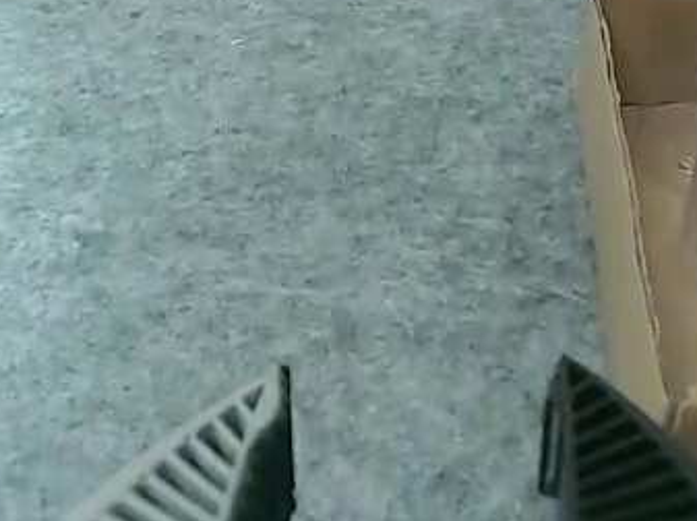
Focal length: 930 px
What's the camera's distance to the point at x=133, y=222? 28.8 centimeters
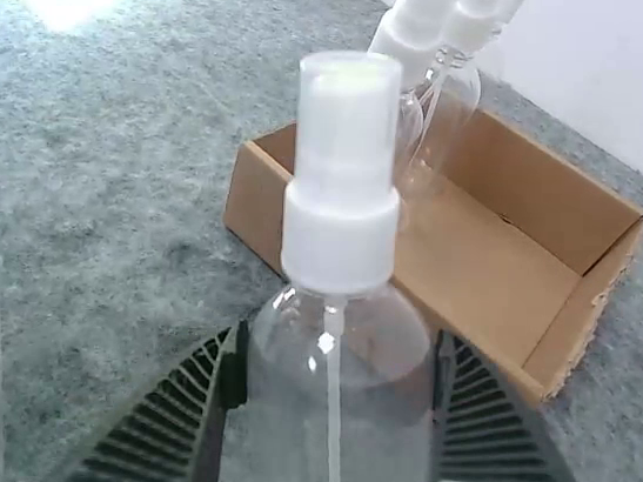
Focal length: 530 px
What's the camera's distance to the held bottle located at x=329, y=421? 10.9 centimeters
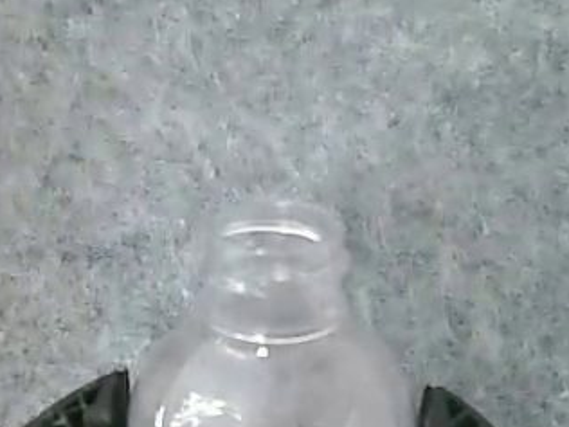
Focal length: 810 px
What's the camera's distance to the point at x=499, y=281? 21.6 centimeters
